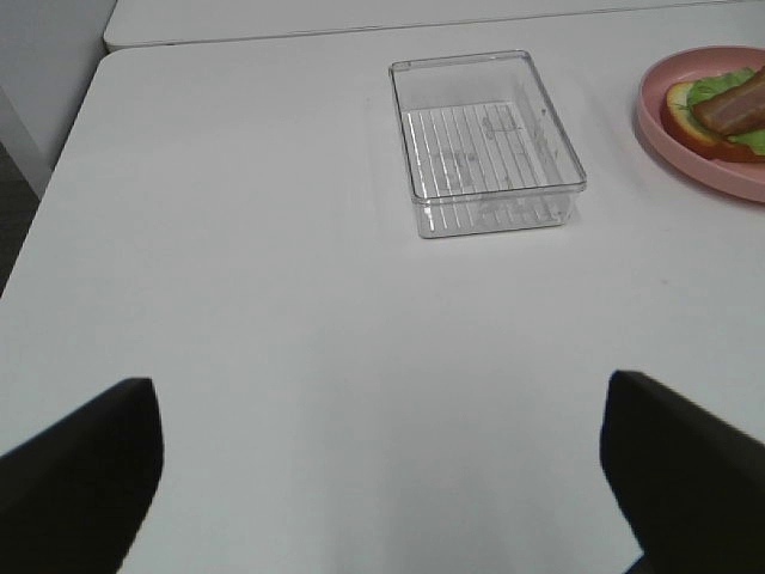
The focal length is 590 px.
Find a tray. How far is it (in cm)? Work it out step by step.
Position in the image: (485, 142)
Opposite edges: (405, 155), (564, 130)
Apparent size = √((564 - 405)² + (155 - 130)²) = 161 px
True size ≈ 14.0 cm
Depth = focal length × true size / apparent size = 590 × 14.0 / 161 = 51.3 cm
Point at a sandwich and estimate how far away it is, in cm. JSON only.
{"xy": [722, 114], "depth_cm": 50.7}
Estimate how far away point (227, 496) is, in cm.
35.3
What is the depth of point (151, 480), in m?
0.12
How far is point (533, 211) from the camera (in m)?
0.47
